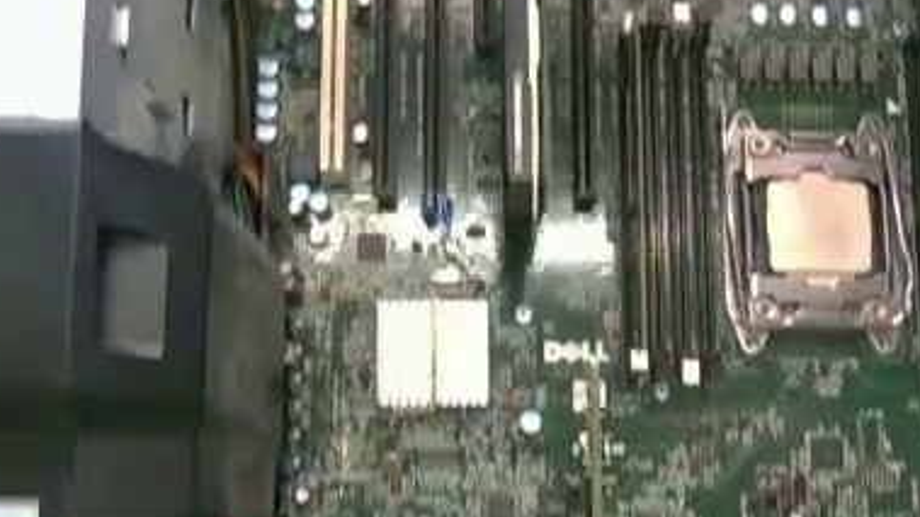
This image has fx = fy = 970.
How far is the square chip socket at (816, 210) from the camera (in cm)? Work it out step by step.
Physical span ≈ 8.4 cm
Edge pixels: (815, 132), (820, 329)
Span in the image = √((820 − 815)² + (329 − 132)²) = 197 px
Depth = focal length × physical span / span in the image = 970 × 8.4 / 197 = 41.4 cm
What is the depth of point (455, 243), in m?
0.392
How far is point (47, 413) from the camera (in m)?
0.233
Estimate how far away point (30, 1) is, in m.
0.244
